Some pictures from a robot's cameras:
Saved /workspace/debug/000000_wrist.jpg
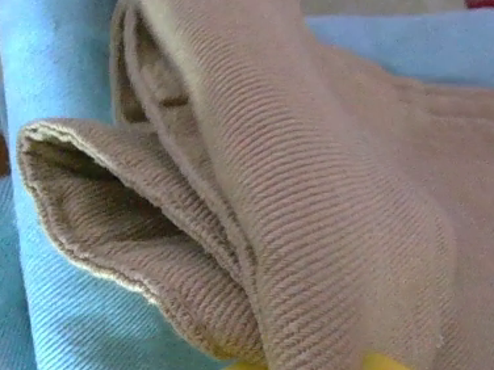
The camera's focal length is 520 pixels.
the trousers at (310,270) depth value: 79 mm
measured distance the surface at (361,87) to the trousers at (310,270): 175 mm
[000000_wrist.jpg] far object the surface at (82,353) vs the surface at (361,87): The surface at (361,87)
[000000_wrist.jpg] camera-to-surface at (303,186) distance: 87 mm
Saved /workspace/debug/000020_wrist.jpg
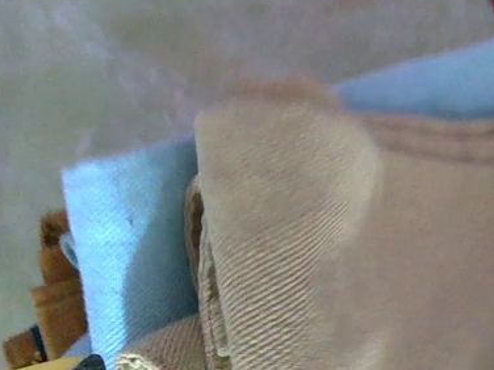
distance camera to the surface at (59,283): 171 mm
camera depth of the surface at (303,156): 134 mm
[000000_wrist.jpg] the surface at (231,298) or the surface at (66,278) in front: The surface at (231,298)
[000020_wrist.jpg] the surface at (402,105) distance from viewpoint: 229 mm
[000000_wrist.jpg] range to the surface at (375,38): 272 mm
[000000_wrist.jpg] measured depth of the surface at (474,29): 306 mm
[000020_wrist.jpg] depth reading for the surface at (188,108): 329 mm
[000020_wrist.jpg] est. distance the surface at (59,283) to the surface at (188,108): 179 mm
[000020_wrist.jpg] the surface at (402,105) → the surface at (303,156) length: 114 mm
